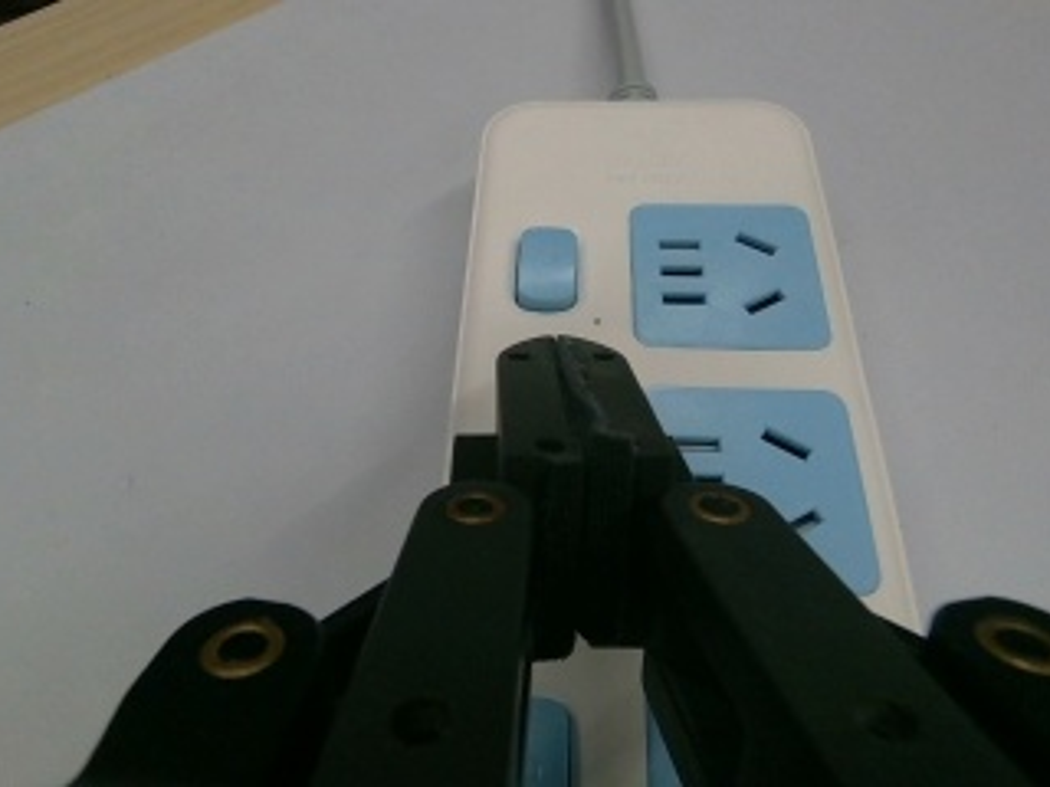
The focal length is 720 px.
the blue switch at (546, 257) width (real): 1.1 centimetres.
